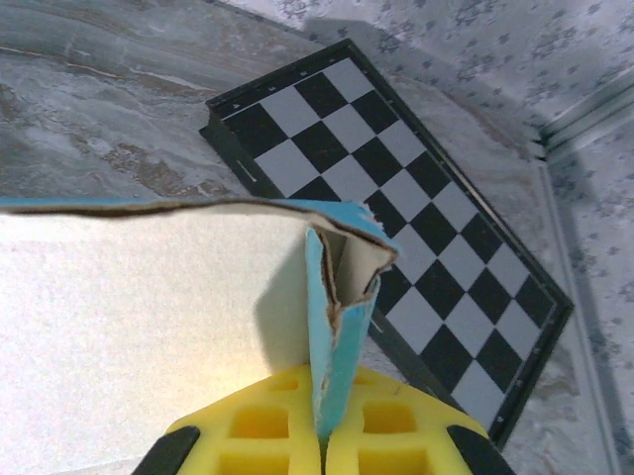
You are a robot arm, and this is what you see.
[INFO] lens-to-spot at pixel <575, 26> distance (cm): 42.6
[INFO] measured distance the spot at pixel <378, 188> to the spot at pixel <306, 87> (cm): 11.2
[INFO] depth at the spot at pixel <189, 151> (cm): 32.6
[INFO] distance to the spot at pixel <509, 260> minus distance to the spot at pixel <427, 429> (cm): 31.2
